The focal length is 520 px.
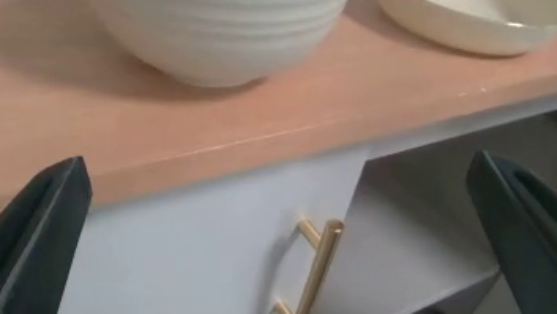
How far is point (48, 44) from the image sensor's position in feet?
0.811

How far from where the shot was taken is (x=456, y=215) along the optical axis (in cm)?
76.2

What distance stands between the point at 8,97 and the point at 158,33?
0.218ft

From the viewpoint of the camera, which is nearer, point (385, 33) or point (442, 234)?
point (385, 33)

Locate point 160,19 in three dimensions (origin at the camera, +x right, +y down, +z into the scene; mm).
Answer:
(-47, -55, 207)

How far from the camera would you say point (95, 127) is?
0.200 metres

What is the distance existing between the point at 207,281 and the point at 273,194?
62mm

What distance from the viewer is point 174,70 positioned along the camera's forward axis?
0.231m

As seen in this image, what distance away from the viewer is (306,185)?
26.9cm

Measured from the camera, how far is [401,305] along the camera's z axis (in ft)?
1.995

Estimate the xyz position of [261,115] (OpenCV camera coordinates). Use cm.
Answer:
(-0.8, -1.8, 22.8)

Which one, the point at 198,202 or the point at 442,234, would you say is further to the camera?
the point at 442,234

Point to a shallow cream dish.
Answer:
[471, 0]

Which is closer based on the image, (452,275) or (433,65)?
(433,65)

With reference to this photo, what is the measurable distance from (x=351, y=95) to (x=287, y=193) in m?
0.058

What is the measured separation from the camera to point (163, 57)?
22.4 cm

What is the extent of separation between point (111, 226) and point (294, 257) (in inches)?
5.30

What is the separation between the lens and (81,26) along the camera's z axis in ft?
0.892
